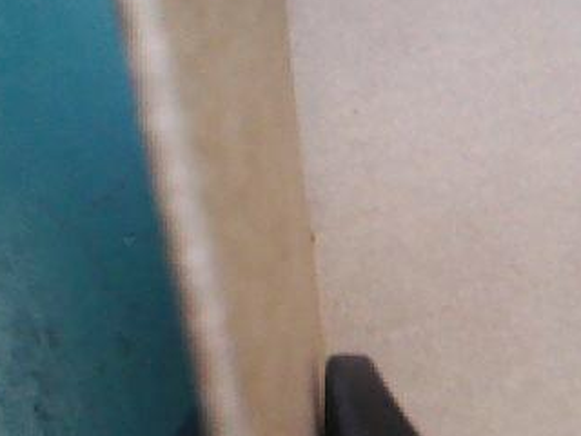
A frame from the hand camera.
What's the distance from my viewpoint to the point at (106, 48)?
Depth: 0.215 m.

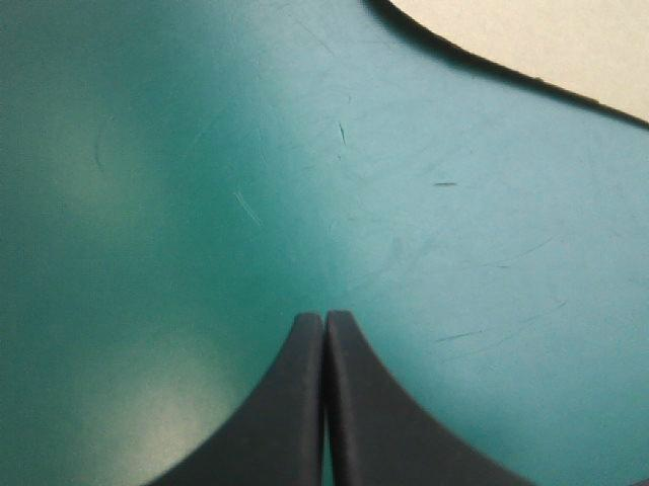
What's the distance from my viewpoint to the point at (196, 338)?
Depth: 0.194 m.

